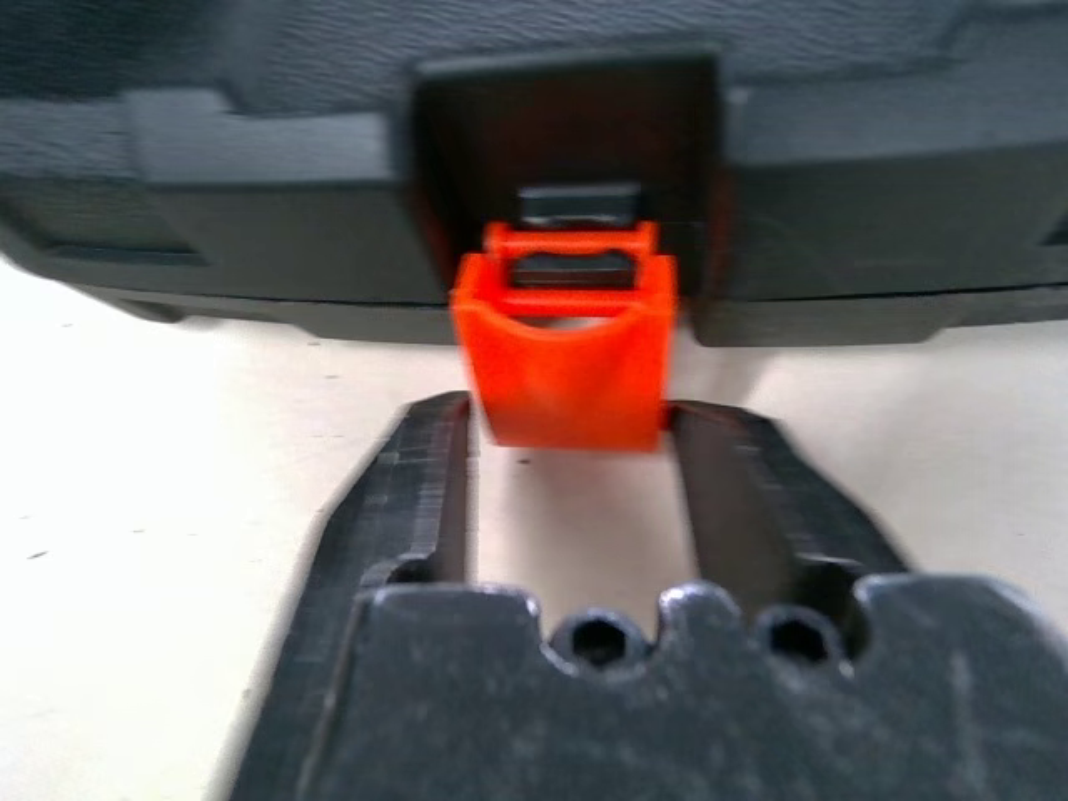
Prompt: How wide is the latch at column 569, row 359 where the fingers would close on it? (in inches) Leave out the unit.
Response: 1.1

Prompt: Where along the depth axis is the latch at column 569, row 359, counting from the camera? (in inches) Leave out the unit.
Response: 3.5

